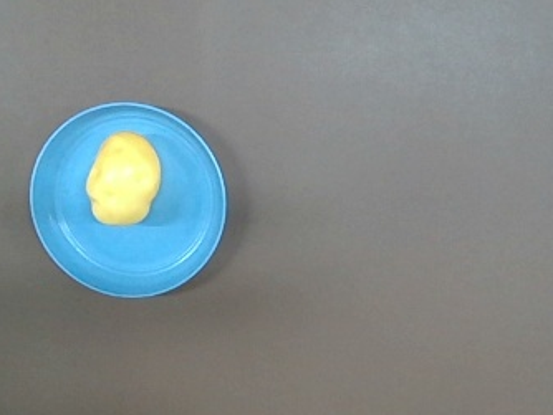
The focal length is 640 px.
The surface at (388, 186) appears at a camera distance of 65.1cm.
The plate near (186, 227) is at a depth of 66.5cm.
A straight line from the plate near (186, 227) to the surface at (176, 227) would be 1.1cm long.
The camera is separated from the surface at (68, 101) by 65.8cm.
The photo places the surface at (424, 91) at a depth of 63.4cm.
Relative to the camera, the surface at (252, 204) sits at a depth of 66.3cm.
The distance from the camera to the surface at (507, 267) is 65.5cm.
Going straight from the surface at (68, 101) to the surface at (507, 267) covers 48.1cm.
